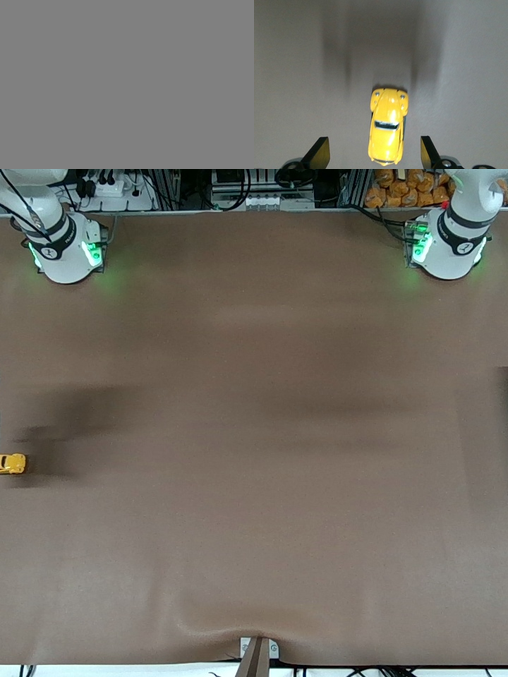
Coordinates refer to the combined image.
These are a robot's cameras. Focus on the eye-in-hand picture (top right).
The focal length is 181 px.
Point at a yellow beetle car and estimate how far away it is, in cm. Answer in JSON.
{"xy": [387, 125], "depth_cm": 20.2}
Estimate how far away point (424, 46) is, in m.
0.218
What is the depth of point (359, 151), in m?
0.259
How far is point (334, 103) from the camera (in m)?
0.246
